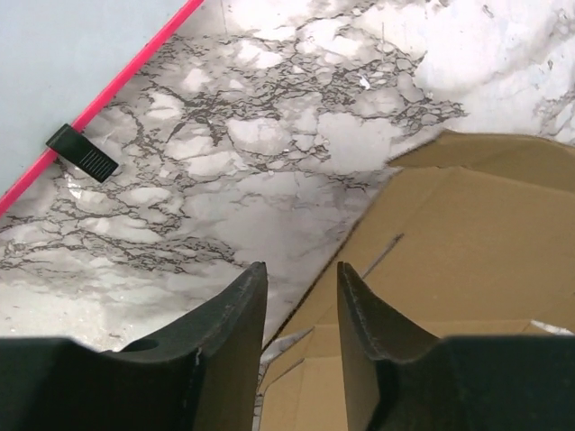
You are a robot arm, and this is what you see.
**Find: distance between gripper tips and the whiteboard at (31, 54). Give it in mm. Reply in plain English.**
From the end effector fingertips to the whiteboard at (31, 54) it is 135 mm.

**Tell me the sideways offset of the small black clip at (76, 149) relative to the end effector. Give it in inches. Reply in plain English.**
Laterally, the small black clip at (76, 149) lies away from the gripper tips by 4.1 in left.

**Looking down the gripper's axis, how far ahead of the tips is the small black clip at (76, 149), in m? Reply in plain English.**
The approach depth from the fingertips to the small black clip at (76, 149) is about 0.058 m.

